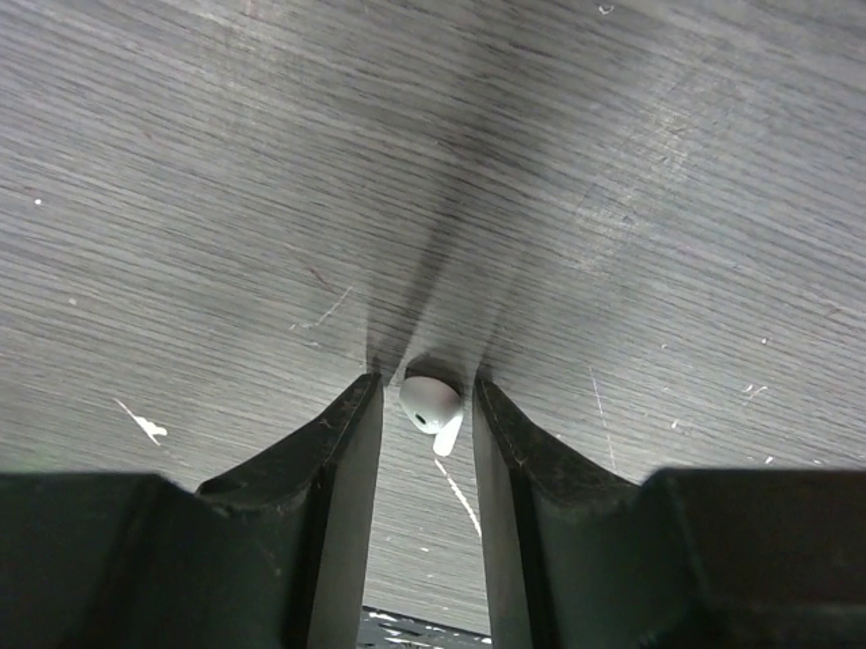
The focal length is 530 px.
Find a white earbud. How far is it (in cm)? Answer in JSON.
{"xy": [430, 404], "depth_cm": 14.3}
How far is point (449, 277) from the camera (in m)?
0.126
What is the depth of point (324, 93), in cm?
10.1
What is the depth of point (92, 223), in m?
0.125
